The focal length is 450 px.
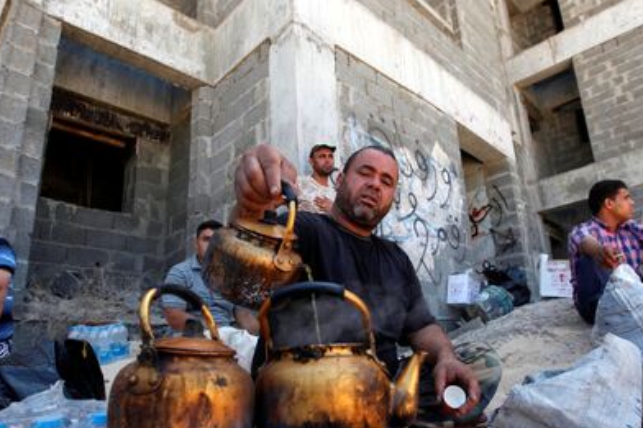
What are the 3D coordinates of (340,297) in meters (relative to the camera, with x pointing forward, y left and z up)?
(1.28, -0.05, -0.24)

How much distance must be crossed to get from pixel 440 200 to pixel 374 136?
4.26 ft

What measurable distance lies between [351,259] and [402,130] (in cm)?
382

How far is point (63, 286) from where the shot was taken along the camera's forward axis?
203 inches

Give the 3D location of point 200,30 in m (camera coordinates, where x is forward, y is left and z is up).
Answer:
(5.81, 1.49, 2.24)

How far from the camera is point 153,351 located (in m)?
1.05

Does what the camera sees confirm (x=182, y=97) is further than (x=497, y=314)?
Yes

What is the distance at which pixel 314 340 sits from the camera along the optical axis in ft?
4.33

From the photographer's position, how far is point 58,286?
5.13 m

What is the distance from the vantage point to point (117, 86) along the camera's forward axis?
6372 mm

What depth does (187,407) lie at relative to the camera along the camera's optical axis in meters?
0.98

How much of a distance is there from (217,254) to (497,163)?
734 centimetres

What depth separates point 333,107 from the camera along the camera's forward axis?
4638 millimetres

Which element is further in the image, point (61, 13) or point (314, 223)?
point (61, 13)

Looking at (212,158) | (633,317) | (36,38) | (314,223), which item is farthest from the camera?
(212,158)

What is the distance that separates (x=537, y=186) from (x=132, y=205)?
24.4 ft

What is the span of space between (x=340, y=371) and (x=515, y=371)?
8.30ft

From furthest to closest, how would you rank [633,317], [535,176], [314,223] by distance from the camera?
[535,176] → [633,317] → [314,223]

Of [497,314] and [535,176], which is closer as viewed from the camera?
[497,314]

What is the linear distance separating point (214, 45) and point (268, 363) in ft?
17.3

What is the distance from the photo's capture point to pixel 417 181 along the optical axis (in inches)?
213

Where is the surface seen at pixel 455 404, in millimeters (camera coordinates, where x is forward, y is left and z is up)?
(1724, -524, -749)

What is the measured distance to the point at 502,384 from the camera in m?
2.88
